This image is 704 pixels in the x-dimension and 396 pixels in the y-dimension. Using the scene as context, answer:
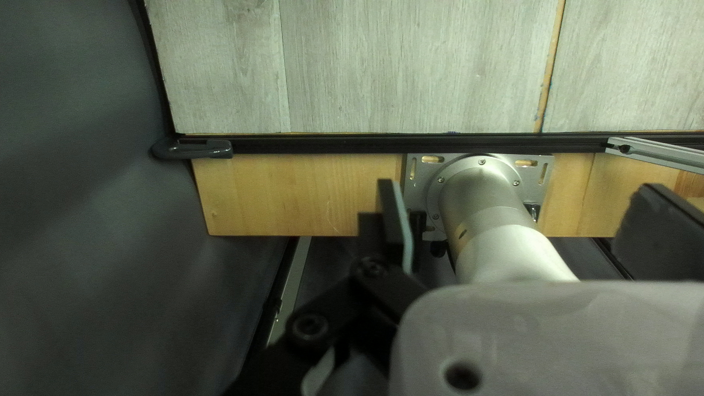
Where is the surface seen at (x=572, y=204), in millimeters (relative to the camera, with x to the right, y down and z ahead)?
(299, 7, 527)

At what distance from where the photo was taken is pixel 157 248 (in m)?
0.47

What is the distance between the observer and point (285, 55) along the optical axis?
0.46 m

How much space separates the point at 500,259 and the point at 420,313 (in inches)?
11.81

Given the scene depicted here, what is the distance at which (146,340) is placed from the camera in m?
0.43

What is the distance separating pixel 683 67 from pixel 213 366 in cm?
67.7

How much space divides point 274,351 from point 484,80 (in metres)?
0.44

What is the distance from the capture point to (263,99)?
19.07 inches

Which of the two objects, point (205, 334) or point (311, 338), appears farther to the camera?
point (205, 334)

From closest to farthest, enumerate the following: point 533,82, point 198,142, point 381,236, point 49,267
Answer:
point 381,236 < point 49,267 < point 533,82 < point 198,142

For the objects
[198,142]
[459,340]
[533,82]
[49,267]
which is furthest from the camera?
[198,142]

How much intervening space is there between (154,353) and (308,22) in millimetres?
405

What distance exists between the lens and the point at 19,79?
32.3 cm

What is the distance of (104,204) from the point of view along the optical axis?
39.9 centimetres

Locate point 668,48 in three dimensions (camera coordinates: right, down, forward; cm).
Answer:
(35.4, -16.6, 43.4)

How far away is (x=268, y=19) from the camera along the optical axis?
44.3 cm

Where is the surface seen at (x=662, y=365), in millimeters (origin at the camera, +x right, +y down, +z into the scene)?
(53, 28, 66)

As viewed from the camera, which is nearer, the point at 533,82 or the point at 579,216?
the point at 533,82

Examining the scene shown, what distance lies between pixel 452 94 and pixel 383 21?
115 millimetres

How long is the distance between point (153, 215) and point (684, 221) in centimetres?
48.2

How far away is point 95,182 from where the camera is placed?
39.1 centimetres

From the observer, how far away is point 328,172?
52.4 centimetres

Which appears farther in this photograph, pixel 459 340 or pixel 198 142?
pixel 198 142
